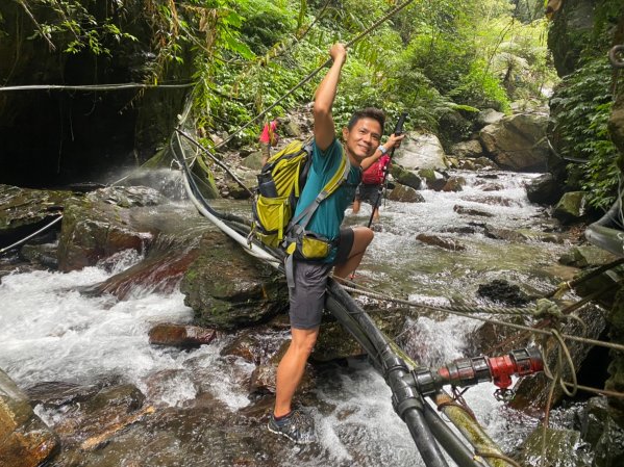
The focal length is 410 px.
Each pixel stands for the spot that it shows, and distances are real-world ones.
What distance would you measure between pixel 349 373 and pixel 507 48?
25844 millimetres

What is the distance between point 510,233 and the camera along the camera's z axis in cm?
905

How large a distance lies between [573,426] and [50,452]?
4015 millimetres

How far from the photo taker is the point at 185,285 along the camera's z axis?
4787 mm

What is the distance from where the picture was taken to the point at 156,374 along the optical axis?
406 centimetres

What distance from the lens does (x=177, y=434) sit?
327 cm

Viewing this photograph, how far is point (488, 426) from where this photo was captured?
363 cm

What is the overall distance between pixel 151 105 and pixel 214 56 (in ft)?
16.2

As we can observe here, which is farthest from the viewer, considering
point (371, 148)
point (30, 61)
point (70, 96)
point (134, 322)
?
point (70, 96)

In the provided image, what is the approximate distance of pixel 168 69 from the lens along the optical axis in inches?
350

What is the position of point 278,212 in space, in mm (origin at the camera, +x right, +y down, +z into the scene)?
(-250, -156, 3062)

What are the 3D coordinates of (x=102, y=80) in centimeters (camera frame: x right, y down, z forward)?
(-436, -319, 851)

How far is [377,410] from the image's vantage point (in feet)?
12.3

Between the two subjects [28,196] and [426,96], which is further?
[426,96]

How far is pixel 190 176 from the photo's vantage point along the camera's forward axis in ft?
24.7

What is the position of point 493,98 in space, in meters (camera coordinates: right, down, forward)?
(9.66, -7.22, 21.81)

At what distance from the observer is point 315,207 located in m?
2.93

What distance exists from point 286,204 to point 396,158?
14.3 m

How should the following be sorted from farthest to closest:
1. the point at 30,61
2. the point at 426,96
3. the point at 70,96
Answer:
the point at 426,96 → the point at 70,96 → the point at 30,61

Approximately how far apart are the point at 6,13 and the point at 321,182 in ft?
19.8

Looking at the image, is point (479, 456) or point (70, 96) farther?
point (70, 96)

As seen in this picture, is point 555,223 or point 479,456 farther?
point 555,223

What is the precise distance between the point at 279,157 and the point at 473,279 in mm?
4459
